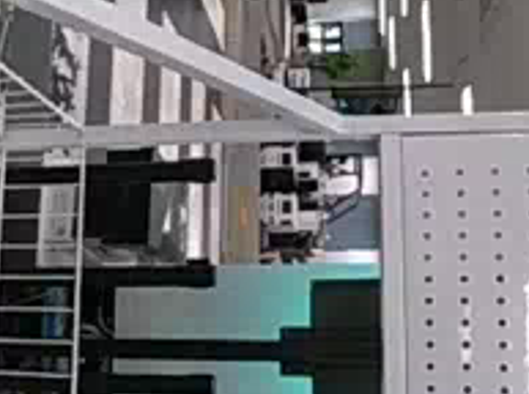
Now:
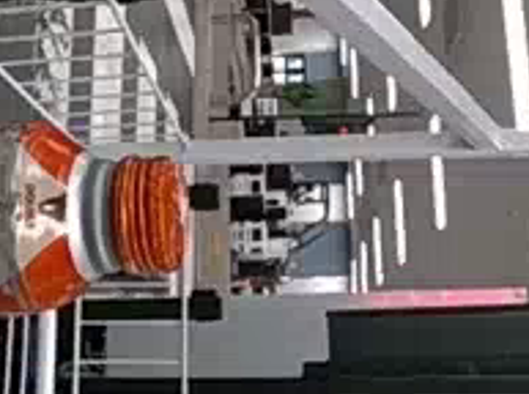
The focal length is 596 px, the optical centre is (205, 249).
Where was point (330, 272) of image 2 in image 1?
[365, 245]
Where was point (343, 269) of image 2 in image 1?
[373, 242]
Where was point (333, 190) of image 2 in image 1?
[366, 162]
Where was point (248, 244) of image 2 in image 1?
[277, 216]
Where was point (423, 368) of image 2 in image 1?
hidden
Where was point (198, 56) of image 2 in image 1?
[227, 28]
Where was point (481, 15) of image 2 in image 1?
out of view
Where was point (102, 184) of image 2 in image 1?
out of view
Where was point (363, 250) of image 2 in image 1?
hidden
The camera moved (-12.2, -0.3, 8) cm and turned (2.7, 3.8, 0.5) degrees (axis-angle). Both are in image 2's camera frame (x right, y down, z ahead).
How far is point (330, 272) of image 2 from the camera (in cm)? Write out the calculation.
Match in image 1: (365, 245)
Lens distortion: small
Corrected for the turn = (365, 245) rotated by (-2.7, -3.8, -0.5) degrees = (323, 272)
Disparity in x = 323 - 330 = -7 px, too small to triangulate
Depth ≈ 708.5 cm
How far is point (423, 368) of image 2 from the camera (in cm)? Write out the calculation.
Match in image 1: hidden, so can't triangulate
Depth ≈ 127.4 cm
